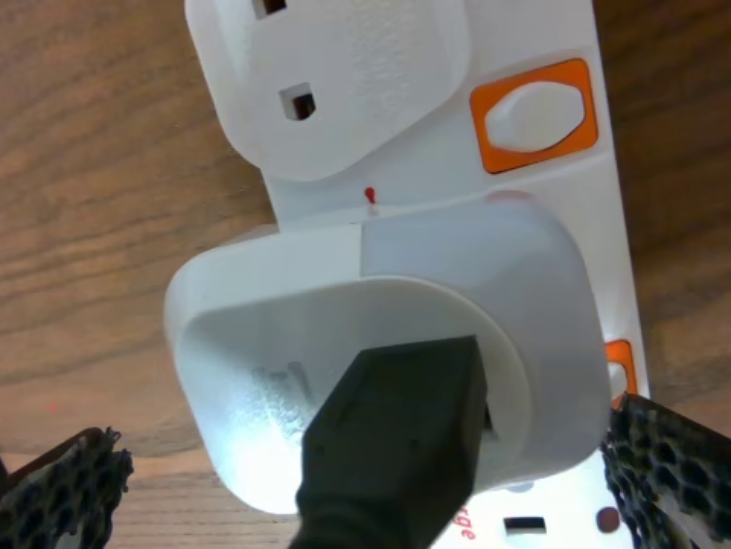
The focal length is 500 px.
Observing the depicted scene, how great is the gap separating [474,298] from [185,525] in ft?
0.520

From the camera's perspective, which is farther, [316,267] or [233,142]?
[233,142]

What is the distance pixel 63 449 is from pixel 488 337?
0.233ft

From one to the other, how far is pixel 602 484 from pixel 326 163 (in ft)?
0.289

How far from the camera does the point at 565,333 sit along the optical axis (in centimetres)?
6.5

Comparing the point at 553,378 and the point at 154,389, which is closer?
the point at 553,378

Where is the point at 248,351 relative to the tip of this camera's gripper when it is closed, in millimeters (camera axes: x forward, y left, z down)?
(-22, 13, -23)

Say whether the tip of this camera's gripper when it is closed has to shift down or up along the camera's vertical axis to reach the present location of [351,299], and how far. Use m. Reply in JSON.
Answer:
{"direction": "up", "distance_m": 0.031}

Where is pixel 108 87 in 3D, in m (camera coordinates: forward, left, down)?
(0.126, 0.068, -0.049)

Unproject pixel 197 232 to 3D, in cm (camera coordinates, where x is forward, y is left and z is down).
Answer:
(13.4, 4.7, -1.2)

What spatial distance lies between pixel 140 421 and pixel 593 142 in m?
0.153

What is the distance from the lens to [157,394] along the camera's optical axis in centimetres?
15.5

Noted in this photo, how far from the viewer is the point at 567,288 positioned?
0.065 meters

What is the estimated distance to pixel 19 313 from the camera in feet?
0.516

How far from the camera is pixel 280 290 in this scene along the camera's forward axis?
0.228 ft

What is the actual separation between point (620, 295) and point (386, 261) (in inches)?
2.20

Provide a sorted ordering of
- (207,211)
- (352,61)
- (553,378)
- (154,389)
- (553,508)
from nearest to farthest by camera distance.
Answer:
(553,378)
(352,61)
(553,508)
(207,211)
(154,389)

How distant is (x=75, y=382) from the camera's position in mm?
161

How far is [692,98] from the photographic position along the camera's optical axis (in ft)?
0.332

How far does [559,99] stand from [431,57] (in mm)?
24

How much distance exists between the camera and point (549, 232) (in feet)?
0.222

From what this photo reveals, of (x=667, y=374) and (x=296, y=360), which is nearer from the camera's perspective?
(x=296, y=360)

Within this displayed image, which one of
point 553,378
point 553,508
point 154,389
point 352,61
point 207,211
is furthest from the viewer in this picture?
point 154,389

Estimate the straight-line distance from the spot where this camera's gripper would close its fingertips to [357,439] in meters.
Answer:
0.053

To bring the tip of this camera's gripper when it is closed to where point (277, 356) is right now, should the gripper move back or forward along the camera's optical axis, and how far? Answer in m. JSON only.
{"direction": "back", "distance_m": 0.023}

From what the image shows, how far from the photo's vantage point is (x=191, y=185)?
0.130 m

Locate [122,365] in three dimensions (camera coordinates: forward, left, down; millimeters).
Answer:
(154, 78, 29)
